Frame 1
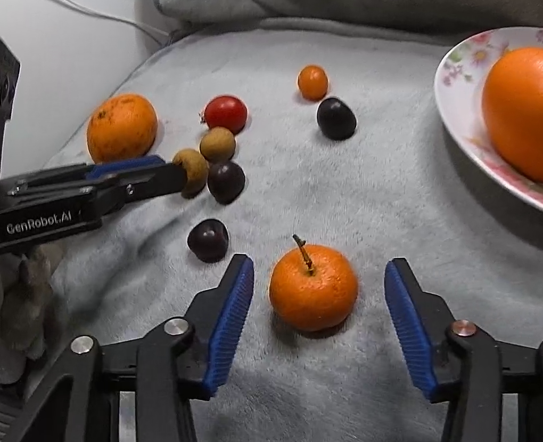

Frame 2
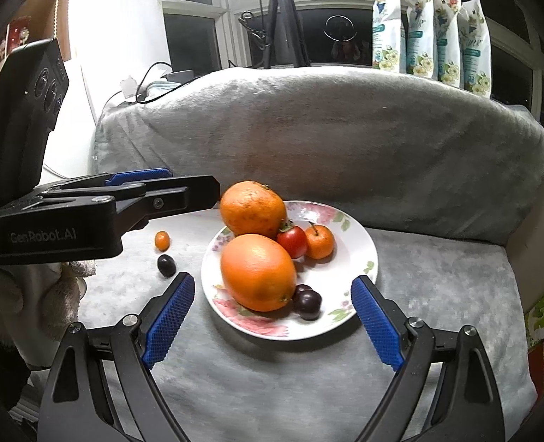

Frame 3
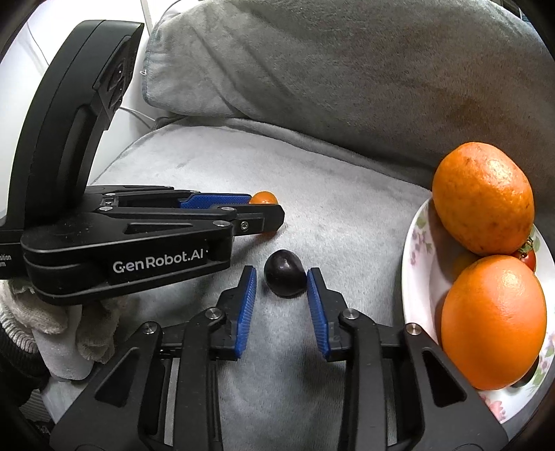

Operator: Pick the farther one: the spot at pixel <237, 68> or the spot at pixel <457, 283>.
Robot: The spot at pixel <237, 68>.
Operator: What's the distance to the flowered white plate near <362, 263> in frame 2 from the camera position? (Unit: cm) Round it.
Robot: 20cm.
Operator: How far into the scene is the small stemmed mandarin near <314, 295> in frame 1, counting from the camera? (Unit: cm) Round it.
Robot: 12cm.
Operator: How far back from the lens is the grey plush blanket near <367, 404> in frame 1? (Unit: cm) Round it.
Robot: 11cm.
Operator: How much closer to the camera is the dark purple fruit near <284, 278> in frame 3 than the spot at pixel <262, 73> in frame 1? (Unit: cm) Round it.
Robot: 17cm.
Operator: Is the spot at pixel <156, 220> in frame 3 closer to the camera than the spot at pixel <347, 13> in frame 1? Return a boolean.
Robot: True
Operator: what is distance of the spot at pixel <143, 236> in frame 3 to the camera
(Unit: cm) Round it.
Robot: 6cm.
